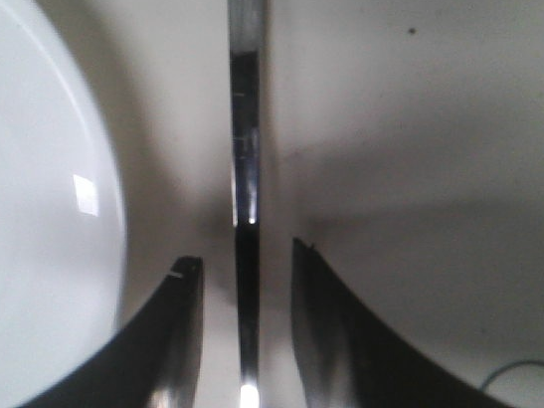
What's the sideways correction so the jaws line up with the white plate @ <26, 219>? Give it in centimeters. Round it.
Best guess: 6 cm left.
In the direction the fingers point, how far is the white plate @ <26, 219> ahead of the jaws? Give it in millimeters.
Approx. 27 mm.
